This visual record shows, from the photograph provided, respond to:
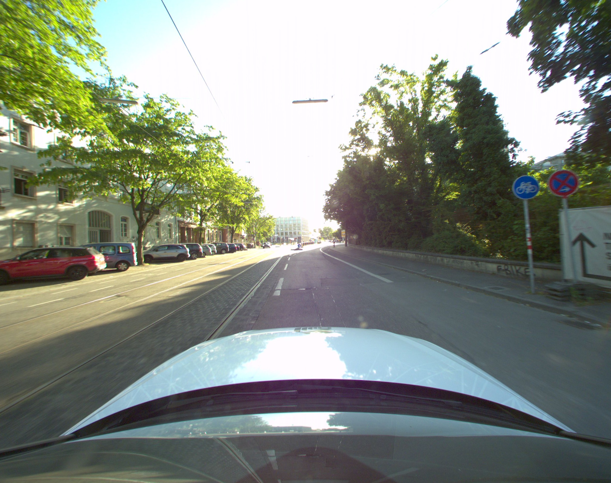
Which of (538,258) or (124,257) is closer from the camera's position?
(538,258)

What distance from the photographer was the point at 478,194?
394 inches

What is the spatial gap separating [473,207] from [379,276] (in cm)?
545

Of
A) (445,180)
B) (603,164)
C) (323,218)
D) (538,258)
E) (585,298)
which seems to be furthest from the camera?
(323,218)

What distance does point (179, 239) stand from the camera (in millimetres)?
32251

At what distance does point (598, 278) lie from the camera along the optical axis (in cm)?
496

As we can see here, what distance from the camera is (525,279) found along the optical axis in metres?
7.15

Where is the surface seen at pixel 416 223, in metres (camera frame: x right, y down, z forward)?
(7.01, -1.06, 15.06)

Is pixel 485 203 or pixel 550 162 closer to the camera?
pixel 550 162

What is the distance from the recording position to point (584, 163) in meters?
6.57

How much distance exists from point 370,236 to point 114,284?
86.7 feet

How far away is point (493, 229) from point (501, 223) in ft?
1.16

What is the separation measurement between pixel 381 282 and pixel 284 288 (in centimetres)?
350

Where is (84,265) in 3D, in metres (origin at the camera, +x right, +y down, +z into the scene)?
(-11.04, 1.22, 11.22)

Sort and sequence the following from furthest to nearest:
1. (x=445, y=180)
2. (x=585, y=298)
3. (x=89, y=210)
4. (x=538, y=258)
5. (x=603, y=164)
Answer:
(x=89, y=210)
(x=445, y=180)
(x=538, y=258)
(x=603, y=164)
(x=585, y=298)

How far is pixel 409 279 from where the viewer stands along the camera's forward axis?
8.83 meters

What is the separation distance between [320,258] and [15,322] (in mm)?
16625

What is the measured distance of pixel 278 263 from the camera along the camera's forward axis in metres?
16.0

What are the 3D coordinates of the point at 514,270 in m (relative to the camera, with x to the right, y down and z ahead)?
(6.92, 1.00, 7.73)

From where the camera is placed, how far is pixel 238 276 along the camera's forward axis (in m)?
10.4

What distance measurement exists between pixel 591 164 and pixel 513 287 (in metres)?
4.11

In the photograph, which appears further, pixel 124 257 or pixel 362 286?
pixel 124 257

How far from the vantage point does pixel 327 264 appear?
574 inches
